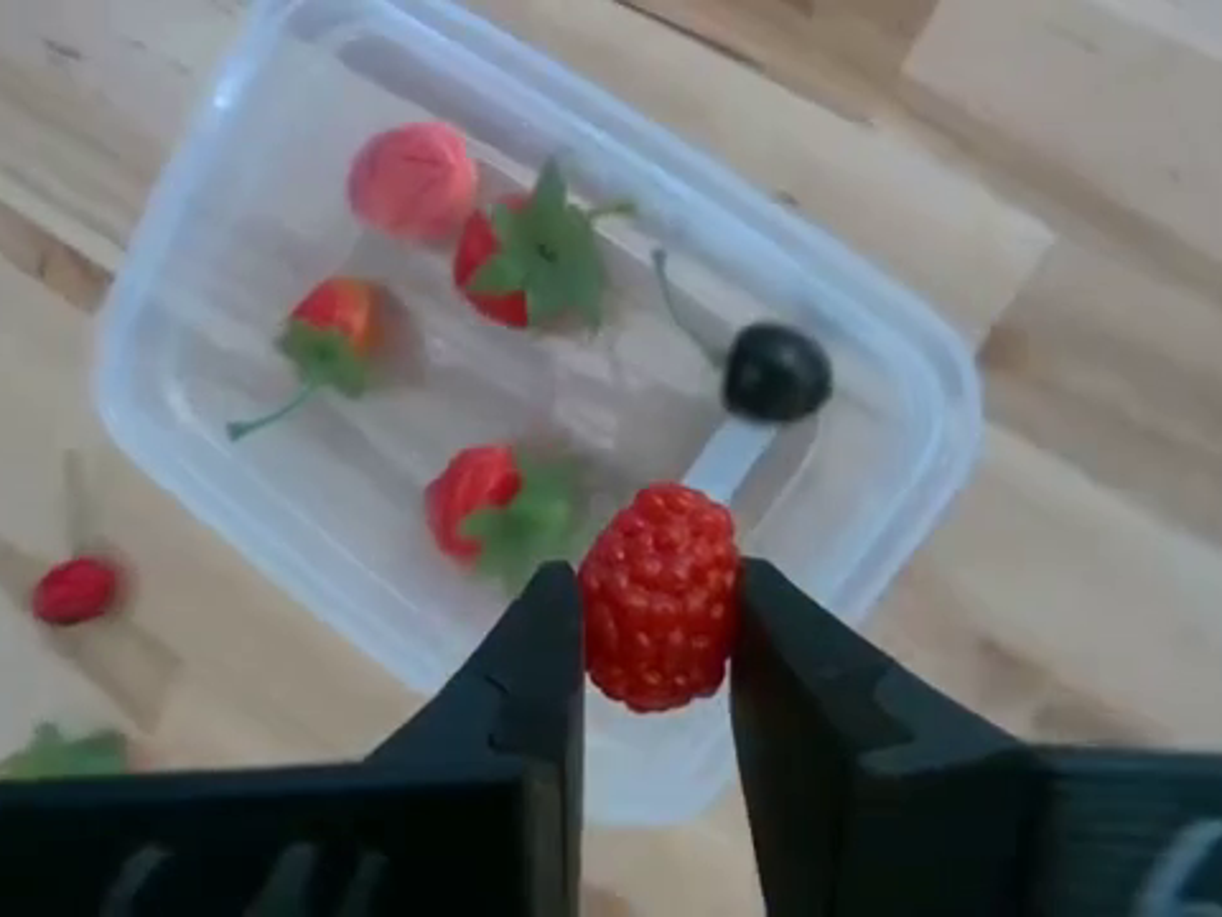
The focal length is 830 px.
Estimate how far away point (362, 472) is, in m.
0.238
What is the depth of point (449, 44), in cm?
16.9
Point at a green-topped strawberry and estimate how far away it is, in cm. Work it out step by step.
Location: (530, 276)
Edges: (515, 327), (561, 174)
Span in the image = √((561 - 515)² + (327 - 174)²) = 160 px
Real span ≈ 3.7 cm
Depth = focal length × real span / span in the image = 830 × 3.7 / 160 = 19.2 cm
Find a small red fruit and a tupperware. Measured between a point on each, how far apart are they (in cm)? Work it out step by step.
Small red fruit: pixel (660, 561), depth ≈ 10.1 cm
Tupperware: pixel (327, 543), depth ≈ 20.0 cm
Offset across the image ≈ 7.1 cm
Depth offset = 20.0 - 10.1 = 9.9 cm
Distance = √(offset across the image² + depth offset²) = √(7.1² + 9.9²) = 12.2 cm
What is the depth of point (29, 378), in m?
0.268
